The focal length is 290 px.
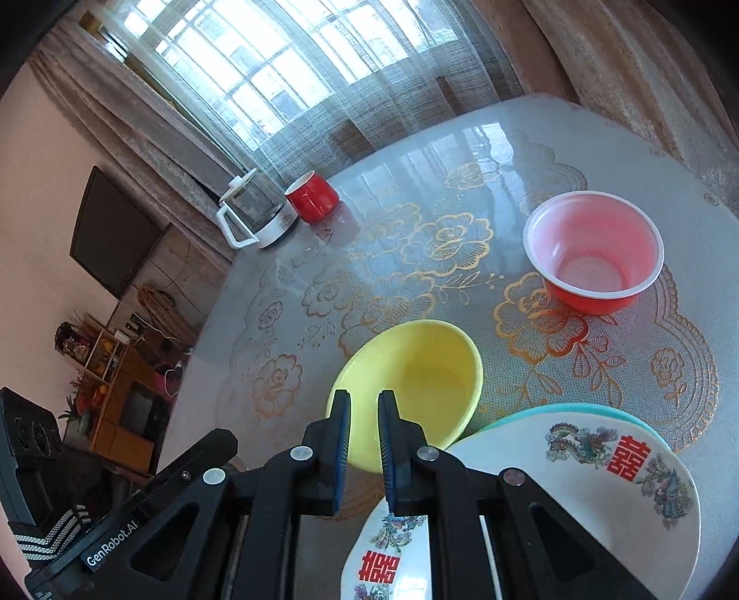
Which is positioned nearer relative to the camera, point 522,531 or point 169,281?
point 522,531

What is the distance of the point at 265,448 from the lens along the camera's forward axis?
0.919 ft

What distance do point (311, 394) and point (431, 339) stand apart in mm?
151

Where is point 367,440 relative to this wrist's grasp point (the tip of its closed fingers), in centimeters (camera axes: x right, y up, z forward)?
(0.2, -4.7, 6.0)

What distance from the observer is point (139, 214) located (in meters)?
1.065

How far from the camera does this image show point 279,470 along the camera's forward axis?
0.226 ft

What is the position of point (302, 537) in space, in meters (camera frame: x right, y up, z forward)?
(-0.054, -0.189, 0.194)

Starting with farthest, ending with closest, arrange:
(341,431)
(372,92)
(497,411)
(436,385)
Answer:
(372,92) > (436,385) > (497,411) > (341,431)

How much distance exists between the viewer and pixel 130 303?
165.4 cm

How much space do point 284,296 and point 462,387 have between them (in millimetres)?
338

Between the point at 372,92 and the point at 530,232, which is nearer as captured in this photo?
the point at 530,232

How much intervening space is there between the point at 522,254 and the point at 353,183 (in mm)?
464

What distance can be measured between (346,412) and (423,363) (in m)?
0.124

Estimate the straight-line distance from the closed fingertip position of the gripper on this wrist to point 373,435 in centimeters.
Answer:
7.9

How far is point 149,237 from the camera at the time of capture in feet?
3.908

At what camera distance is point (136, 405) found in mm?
2165

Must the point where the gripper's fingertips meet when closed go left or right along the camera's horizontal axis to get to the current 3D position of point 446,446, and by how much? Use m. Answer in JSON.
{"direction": "right", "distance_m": 0.044}

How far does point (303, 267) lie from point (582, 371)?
0.430m

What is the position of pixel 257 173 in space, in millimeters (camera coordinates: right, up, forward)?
(-241, 340, 549)

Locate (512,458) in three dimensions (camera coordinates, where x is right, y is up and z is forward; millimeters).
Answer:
(78, -71, 122)

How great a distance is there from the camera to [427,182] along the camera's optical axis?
1.368 feet

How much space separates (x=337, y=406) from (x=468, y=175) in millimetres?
402

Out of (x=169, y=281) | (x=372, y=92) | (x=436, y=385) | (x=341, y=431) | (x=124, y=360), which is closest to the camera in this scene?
(x=341, y=431)

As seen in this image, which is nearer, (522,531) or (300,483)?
(522,531)

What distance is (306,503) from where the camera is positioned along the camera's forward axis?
0.066m

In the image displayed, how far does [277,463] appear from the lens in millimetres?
72

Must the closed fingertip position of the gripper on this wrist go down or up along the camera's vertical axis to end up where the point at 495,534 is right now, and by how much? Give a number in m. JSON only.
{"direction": "down", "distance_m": 0.022}
